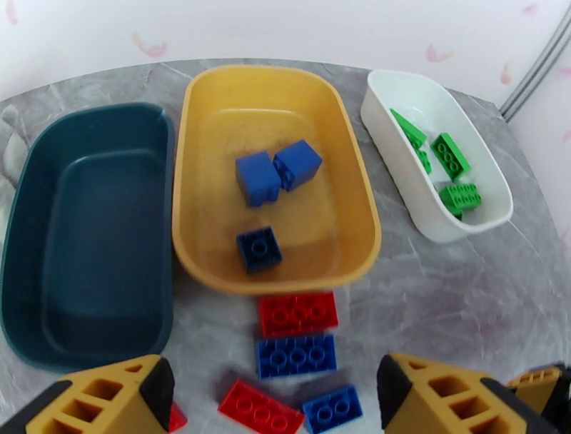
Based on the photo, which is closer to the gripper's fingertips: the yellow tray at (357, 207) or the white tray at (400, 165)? The yellow tray.
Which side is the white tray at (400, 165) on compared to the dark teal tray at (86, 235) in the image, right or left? Right.
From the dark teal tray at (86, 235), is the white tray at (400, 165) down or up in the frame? Up.
